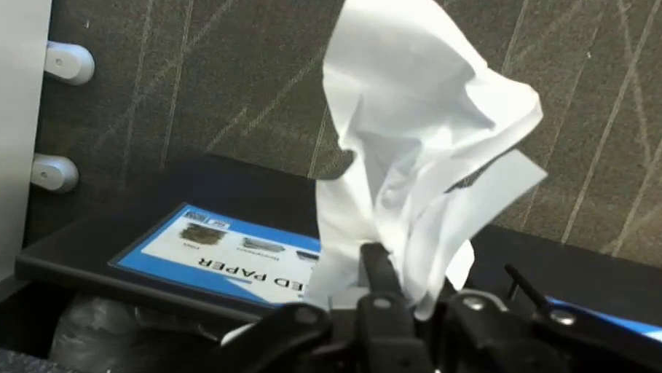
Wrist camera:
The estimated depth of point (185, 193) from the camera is 0.732 m.
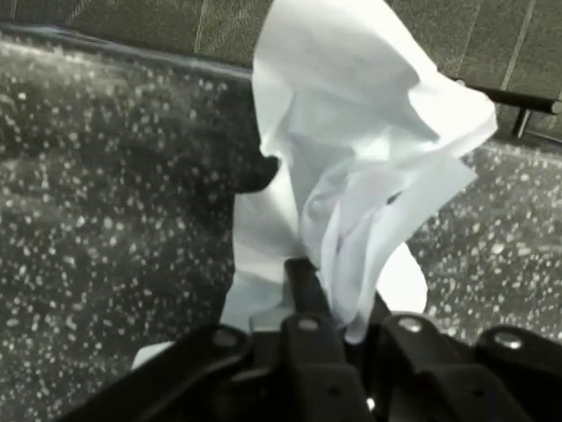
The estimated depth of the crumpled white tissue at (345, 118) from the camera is 0.154 m.
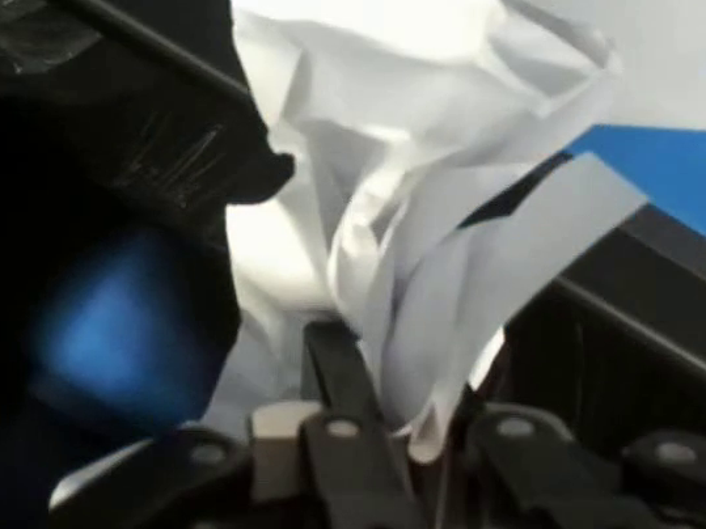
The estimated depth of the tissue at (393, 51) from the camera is 0.163 m.
